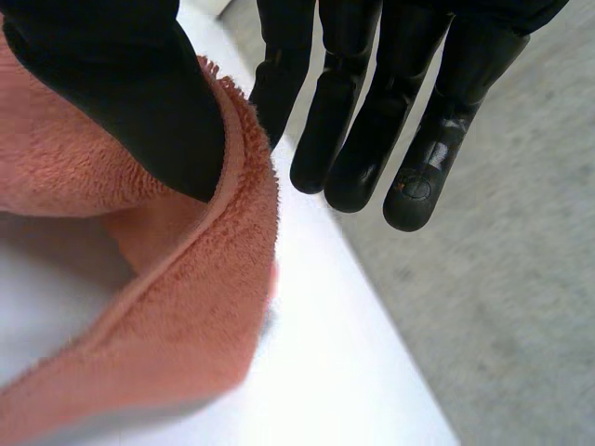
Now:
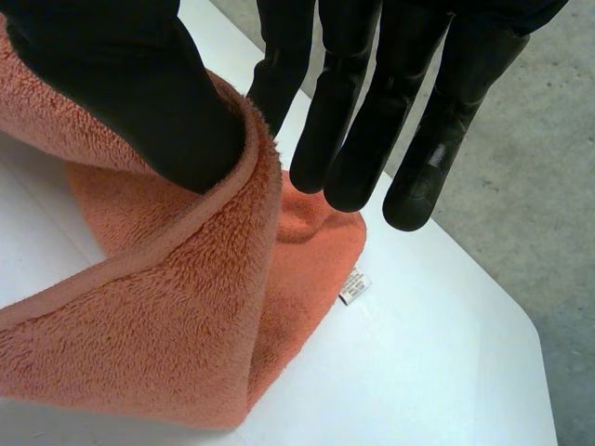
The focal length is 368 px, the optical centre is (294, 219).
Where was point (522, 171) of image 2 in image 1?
[518, 369]
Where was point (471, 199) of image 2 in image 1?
[465, 377]
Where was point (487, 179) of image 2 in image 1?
[484, 364]
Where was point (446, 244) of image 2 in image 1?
[431, 415]
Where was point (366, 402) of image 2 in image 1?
out of view
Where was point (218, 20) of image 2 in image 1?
[283, 147]
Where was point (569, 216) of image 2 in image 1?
[556, 430]
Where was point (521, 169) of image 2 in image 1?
[517, 367]
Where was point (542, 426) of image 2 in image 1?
out of view
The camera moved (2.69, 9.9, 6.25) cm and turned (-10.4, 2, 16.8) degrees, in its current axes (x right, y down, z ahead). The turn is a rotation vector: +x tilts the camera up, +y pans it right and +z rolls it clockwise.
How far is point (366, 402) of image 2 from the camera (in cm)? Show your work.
Same point in image 1: out of view, so can't triangulate
Estimated depth: about 28.4 cm
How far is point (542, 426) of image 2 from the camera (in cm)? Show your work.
Same point in image 1: out of view, so can't triangulate
Estimated depth: about 42.0 cm
